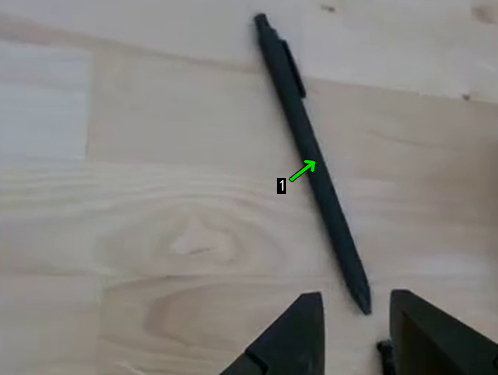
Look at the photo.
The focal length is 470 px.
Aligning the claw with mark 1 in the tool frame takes 0.3 inches left and 0.3 inches up.
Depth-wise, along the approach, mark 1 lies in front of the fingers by 4.6 inches.
